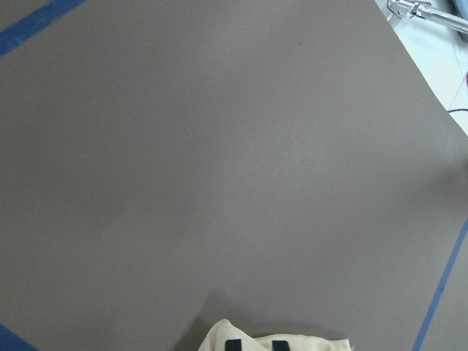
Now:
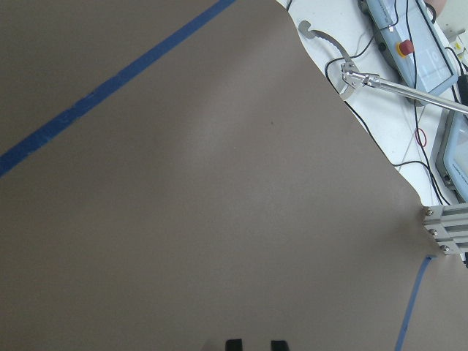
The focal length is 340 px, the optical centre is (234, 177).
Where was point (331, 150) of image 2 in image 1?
[371, 81]
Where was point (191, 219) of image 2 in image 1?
[198, 150]
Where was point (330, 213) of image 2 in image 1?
[365, 155]
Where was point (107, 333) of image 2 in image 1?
[95, 275]
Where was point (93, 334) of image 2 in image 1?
[78, 275]
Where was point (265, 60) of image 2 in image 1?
out of view
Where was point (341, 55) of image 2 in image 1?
out of view
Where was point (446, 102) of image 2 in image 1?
out of view
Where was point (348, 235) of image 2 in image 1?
[384, 182]
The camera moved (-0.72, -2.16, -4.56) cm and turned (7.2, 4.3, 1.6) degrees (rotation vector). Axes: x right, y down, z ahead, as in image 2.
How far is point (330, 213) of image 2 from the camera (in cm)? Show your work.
Same point in image 1: (365, 155)
Lens distortion: small
Corrected for the turn = (365, 155) rotated by (-7.2, -4.3, -1.6) degrees = (336, 195)
Shift in y = 195 - 213 = -18 px
Pixels from centre = 195 - 177 = 18 px
Depth = (focal length · move down - pixels from centre · move ahead) / shift = (340 · (-2.16) - 18 · (-4.56)) / (-18) = (-734.4 - (-82.08)) / (-18) = -652.32 / (-18) = 36.2 cm
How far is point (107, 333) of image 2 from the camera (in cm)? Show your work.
Same point in image 1: (95, 275)
Lens distortion: small
Corrected for the turn = (95, 275) rotated by (-7.2, -4.3, -1.6) degrees = (60, 332)
Shift in x = 60 - 107 = -47 px
Pixels from centre = 60 - 234 = -174 px
Depth = (focal length · move right - pixels from centre · move ahead) / shift = (340 · (-0.72) - (-174) · (-4.56)) / (-47) = (-244.8 - 793.44) / (-47) = -1038.24 / (-47) = 22.1 cm
